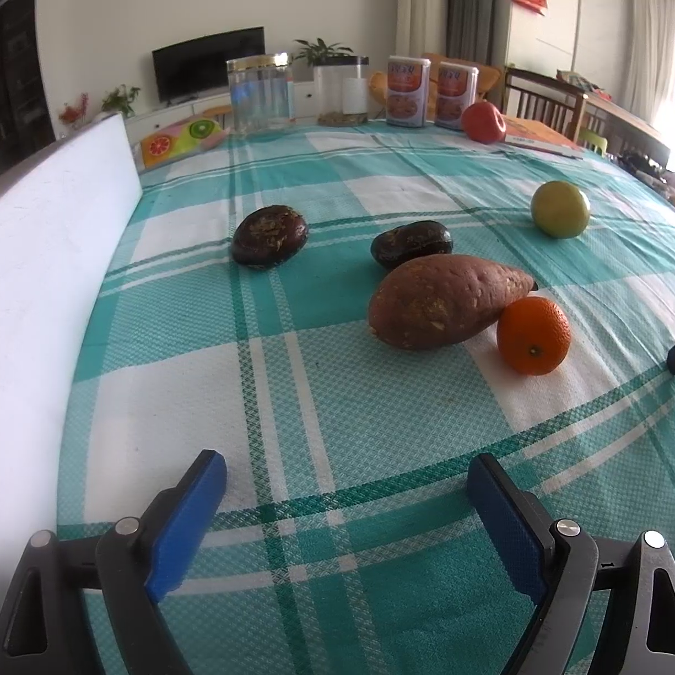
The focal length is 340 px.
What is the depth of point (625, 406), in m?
0.127
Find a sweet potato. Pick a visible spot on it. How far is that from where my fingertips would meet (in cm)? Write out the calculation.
Where the fingertips would meet: at (344, 453), depth ≈ 13.1 cm
Sweet potato: at (438, 299), depth ≈ 12.3 cm
Forward = object depth − fingertip depth = 12.3 − 13.1 = -0.8 cm
Right of the fingertips ≈ 3.6 cm
Down from the fingertips ≈ -5.9 cm
Straight-line distance = √(forward² + right² + down²) = √((-0.8)² + 3.6² + (-5.9)²) = 7.0 cm
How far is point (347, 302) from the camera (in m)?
0.168
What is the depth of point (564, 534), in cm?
6.3
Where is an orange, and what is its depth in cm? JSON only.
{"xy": [534, 334], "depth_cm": 12.3}
